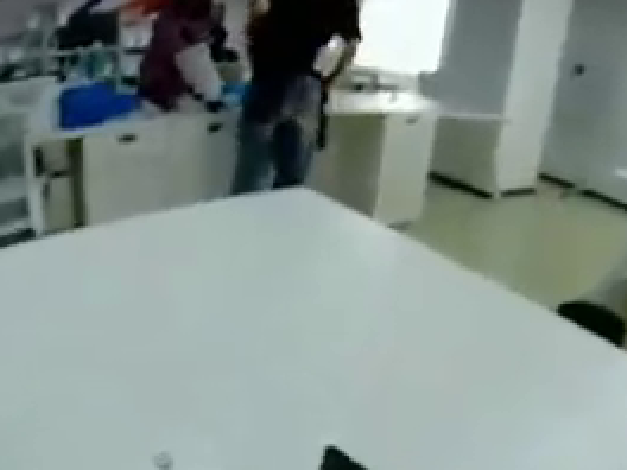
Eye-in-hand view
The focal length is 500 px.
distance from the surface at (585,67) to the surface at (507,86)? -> 1.15 m.
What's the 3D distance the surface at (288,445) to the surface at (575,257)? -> 2.89 m.
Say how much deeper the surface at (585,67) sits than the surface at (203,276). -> 3.37 m.
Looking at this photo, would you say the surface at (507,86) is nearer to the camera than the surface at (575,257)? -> No.
